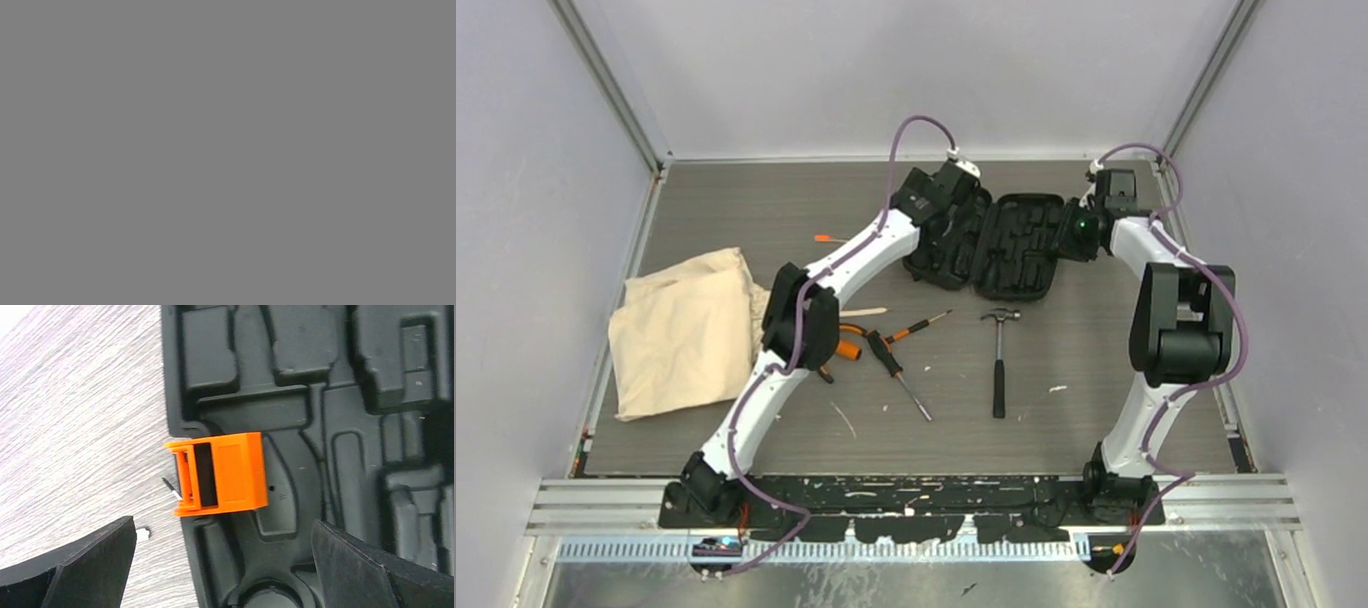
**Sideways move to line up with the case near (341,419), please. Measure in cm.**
6.4 cm right

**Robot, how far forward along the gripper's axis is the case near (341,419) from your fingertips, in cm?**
5.1 cm

